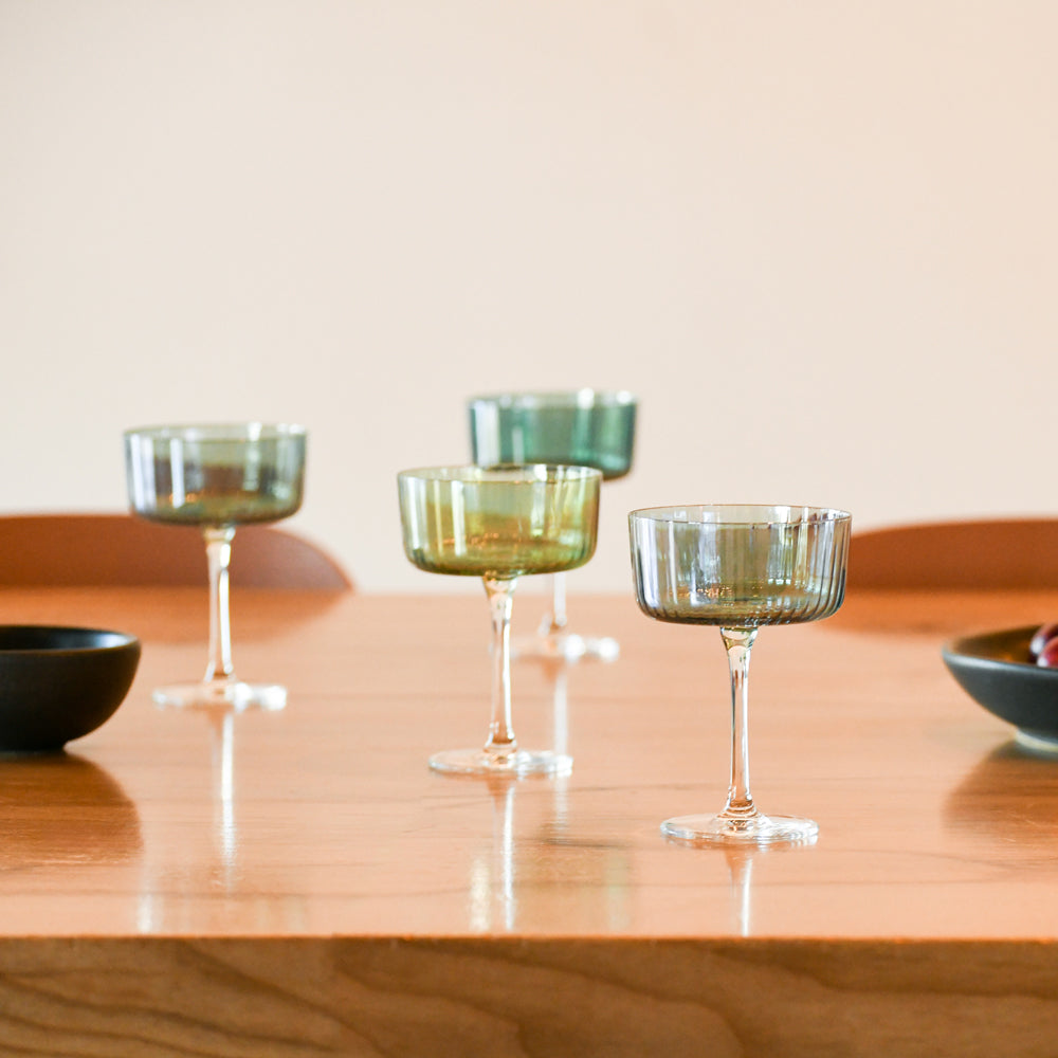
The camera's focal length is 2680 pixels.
the green coupe glass at [500, 553] or the glass foot base at [741, 830] larger: the green coupe glass
the glass stem at [740, 724] long side: 0.084 m
the green coupe glass at [500, 553] span across: 0.085 m
est. length of the glass rim at [741, 521]: 0.098 m
